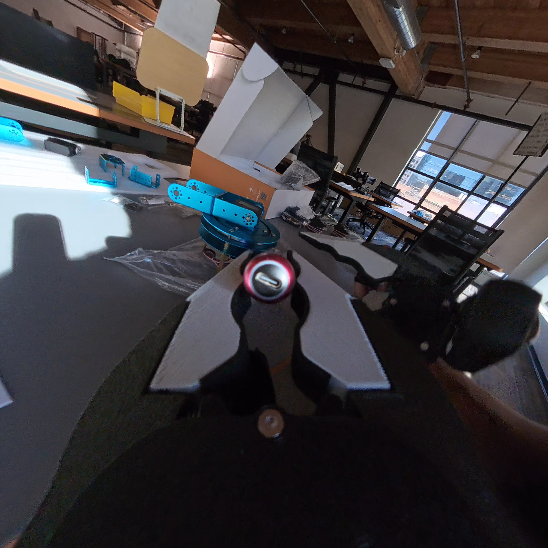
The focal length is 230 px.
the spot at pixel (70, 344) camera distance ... 189 mm
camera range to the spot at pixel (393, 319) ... 205 mm
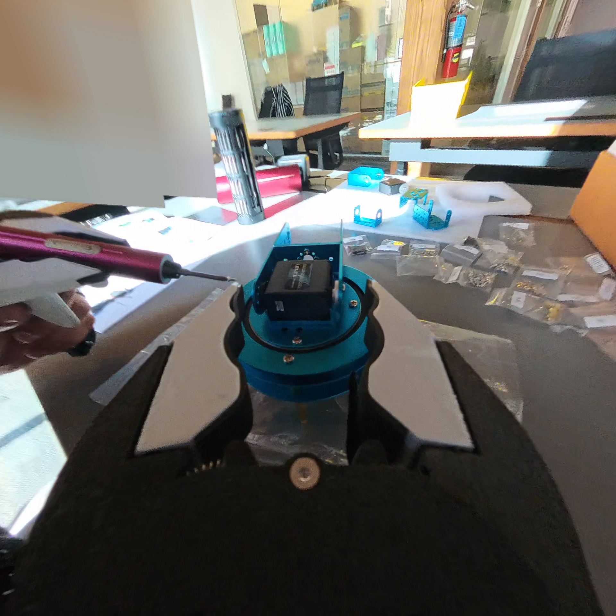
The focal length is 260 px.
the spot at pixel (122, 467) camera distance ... 56 mm
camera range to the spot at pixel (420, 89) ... 1130 mm
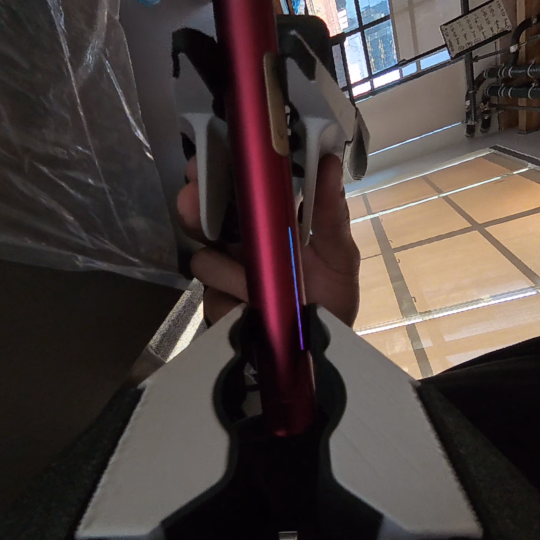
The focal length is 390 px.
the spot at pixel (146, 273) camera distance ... 203 mm
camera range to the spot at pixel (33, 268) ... 138 mm
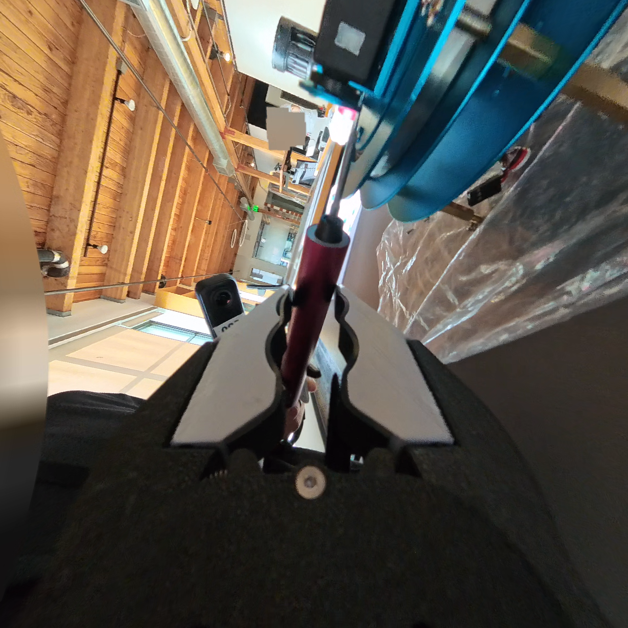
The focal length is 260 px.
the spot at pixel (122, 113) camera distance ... 3647 mm
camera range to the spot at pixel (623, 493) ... 64 mm
